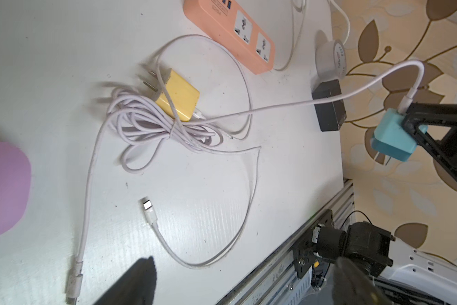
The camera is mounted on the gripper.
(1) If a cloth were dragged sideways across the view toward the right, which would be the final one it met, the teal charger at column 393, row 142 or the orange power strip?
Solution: The teal charger
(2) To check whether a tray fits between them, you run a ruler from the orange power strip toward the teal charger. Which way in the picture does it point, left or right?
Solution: Right
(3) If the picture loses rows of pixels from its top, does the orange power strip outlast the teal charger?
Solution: No
